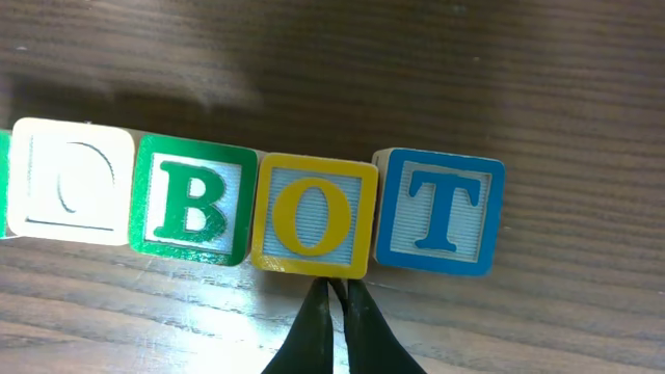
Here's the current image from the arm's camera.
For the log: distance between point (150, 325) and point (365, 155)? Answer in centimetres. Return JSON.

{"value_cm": 9.5}

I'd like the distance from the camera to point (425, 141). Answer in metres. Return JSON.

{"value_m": 0.114}

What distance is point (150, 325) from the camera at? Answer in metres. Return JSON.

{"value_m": 0.117}

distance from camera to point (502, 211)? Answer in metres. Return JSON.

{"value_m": 0.115}

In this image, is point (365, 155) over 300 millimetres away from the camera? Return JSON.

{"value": false}

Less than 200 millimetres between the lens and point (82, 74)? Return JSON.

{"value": true}

